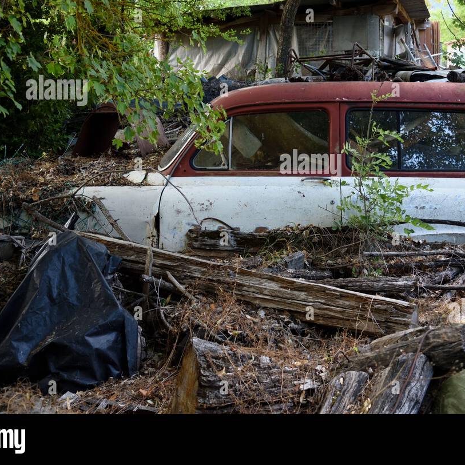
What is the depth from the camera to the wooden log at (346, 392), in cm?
291.8
